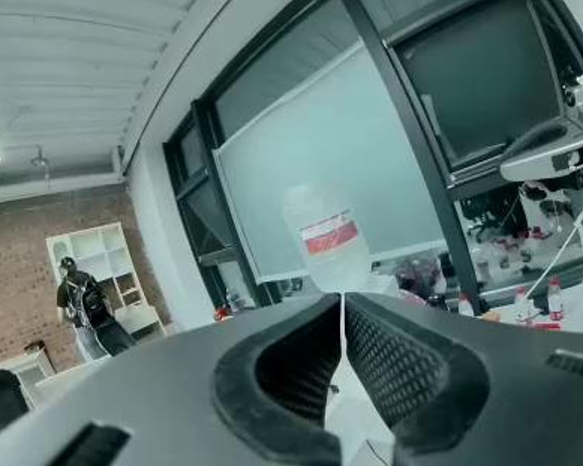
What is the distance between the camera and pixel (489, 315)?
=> About 0.769 m.
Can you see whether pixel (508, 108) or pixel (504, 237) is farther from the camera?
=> Pixel (504, 237).
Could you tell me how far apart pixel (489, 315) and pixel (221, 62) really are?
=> About 2.433 m.
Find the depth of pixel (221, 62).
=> About 1.527 m.
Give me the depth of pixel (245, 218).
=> About 2.038 m.
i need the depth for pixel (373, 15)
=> About 0.856 m.
